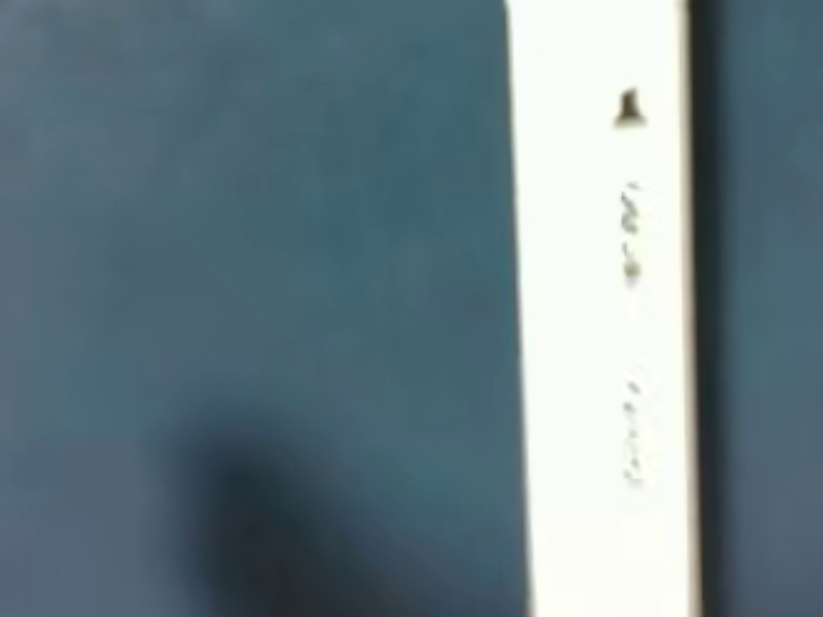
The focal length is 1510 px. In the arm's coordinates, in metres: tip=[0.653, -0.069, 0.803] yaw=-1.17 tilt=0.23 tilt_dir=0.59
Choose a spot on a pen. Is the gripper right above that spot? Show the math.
Pen: at (600, 185)
Going straight down, the gripper lands at: (515, 458)
Error right in the image: about 0.007 m
Error up in the image: about 0.026 m
Image right, in the arm's axes = (cos(yaw), sin(yaw)) = (cos(-1.17), sin(-1.17)) = (0.390, -0.921)
Image up, in the arm's axes = (-sin(yaw), cos(yaw)) = (0.921, 0.390)
Move = error right * image right + error up * image up = 0.007 * (0.390, -0.921) + 0.026 * (0.921, 0.390) = (0.027, 0.004) m
New position = tip + move = (0.653, -0.069) + (0.027, 0.004) = (0.680, -0.065) m
Length of the move = sqrt(0.027^2 + 0.004^2) = 0.027 m
Lined up (within 0.02 m)? 0.027 >= 0.02, so no
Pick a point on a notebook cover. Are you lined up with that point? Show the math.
Notebook cover: at (212, 207)
Going straight down, the gripper lands at: (515, 458)
Error right in the image: about -0.030 m
Error up in the image: about 0.020 m
Image right, in the arm's axes = (cos(yaw), sin(yaw)) = (cos(-1.17), sin(-1.17)) = (0.390, -0.921)
Image up, in the arm's axes = (-sin(yaw), cos(yaw)) = (0.921, 0.390)
Move = error right * image right + error up * image up = -0.030 * (0.390, -0.921) + 0.020 * (0.921, 0.390) = (0.007, 0.035) m
New position = tip + move = (0.653, -0.069) + (0.007, 0.035) = (0.660, -0.034) m
Length of the move = sqrt(0.007^2 + 0.035^2) = 0.036 m
Lined up (within 0.02 m)? 0.036 >= 0.02, so no
